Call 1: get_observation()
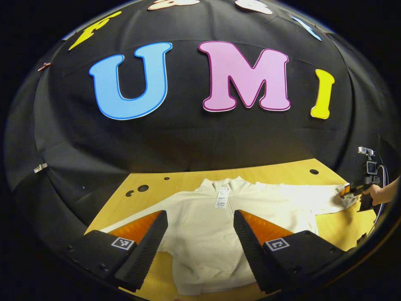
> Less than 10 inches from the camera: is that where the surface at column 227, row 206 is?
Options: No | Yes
No
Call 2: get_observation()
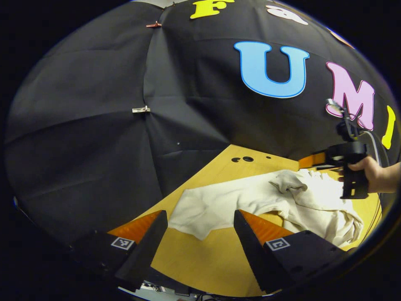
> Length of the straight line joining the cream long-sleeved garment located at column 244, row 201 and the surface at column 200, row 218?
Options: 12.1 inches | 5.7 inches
5.7 inches
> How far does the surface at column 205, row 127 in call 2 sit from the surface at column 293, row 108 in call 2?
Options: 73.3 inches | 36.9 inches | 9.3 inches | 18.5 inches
18.5 inches
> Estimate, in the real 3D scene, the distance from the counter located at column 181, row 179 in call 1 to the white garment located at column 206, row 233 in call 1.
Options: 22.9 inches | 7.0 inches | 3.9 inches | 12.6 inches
12.6 inches
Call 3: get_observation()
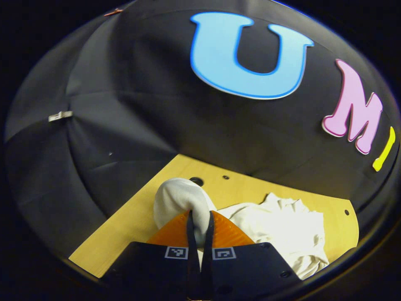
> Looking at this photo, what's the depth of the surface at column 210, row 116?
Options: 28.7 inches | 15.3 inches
15.3 inches
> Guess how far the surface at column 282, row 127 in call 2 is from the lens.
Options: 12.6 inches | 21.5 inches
21.5 inches
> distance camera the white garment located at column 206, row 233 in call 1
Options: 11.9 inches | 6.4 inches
11.9 inches
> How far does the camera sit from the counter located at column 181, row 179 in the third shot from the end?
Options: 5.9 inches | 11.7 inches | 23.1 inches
23.1 inches
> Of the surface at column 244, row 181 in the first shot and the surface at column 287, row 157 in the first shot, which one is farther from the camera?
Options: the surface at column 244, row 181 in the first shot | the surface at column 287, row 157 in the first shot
the surface at column 287, row 157 in the first shot
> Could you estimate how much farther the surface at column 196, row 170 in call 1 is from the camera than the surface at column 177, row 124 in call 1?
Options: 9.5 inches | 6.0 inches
6.0 inches
